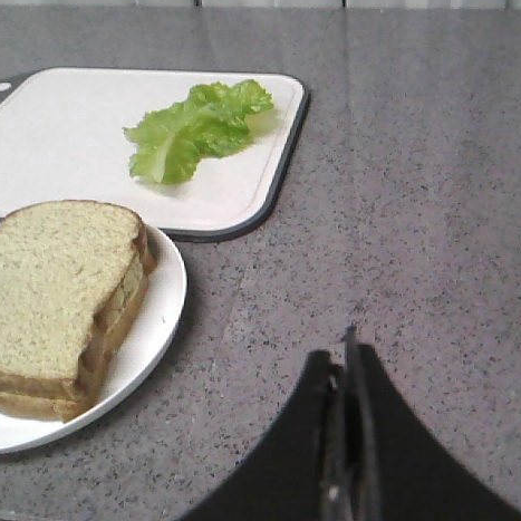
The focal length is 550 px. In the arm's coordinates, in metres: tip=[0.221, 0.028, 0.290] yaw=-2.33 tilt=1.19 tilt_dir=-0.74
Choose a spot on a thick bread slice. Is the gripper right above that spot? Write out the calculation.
Thick bread slice: at (66, 264)
Spot straight below the gripper: below the picture
Gap right in the picture: about -0.178 m
Gap up in the picture: about 0.179 m
Picture right, in the arm's axes = (cos(yaw), sin(yaw)) = (cos(-2.33), sin(-2.33)) = (-0.688, -0.725)
Picture up, in the arm's axes = (-sin(yaw), cos(yaw)) = (0.725, -0.688)
Move = gap right * picture right + gap up * picture up = -0.178 * (-0.688, -0.725) + 0.179 * (0.725, -0.688) = (0.252, 0.006) m
Goal = tip + move = (0.221, 0.028) + (0.252, 0.006) = (0.473, 0.034) m
Distance to move = sqrt(0.252^2 + 0.006^2) = 0.252 m
Lined up (within 0.02 m)? 0.252 >= 0.02, so no
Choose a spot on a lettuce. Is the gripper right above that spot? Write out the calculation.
Lettuce: at (205, 125)
Spot straight below the gripper: below the picture
Gap right in the picture: about -0.122 m
Gap up in the picture: about 0.355 m
Picture right, in the arm's axes = (cos(yaw), sin(yaw)) = (cos(-2.33), sin(-2.33)) = (-0.688, -0.725)
Picture up, in the arm's axes = (-sin(yaw), cos(yaw)) = (0.725, -0.688)
Move = gap right * picture right + gap up * picture up = -0.122 * (-0.688, -0.725) + 0.355 * (0.725, -0.688) = (0.341, -0.156) m
Goal = tip + move = (0.221, 0.028) + (0.341, -0.156) = (0.562, -0.128) m
Distance to move = sqrt(0.341^2 + (-0.156)^2) = 0.375 m
Lined up (within 0.02 m)? 0.375 >= 0.02, so no
